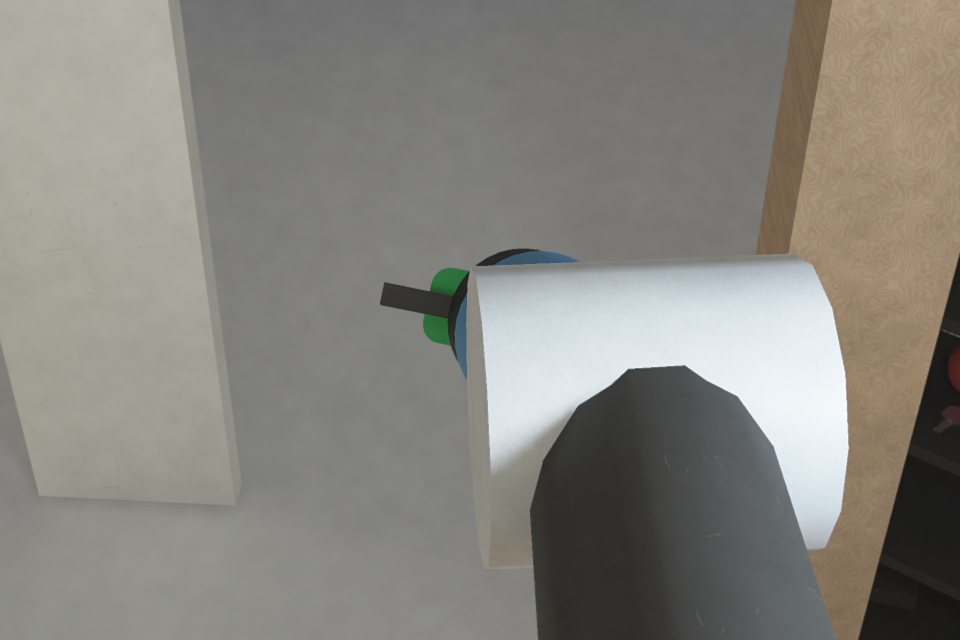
From the camera, how far is the surface at (696, 249)?
[A] 2.46m
[B] 0.71m
[C] 1.32m
[D] 4.58m
-> A
Estimate the distance between the camera and the surface at (783, 14).
[A] 2.21m
[B] 3.20m
-> B
How far off is the surface at (678, 450) from the surface at (783, 14)?
[A] 5.21m
[B] 3.01m
-> B
Give me the depth of the surface at (678, 450).
[A] 0.35m
[B] 0.11m
[C] 0.06m
[D] 0.19m
-> A
Between the surface at (808, 257) and the surface at (267, 310), how far is it?
[A] 0.81m
[B] 0.47m
[C] 2.35m
[D] 1.37m
-> D
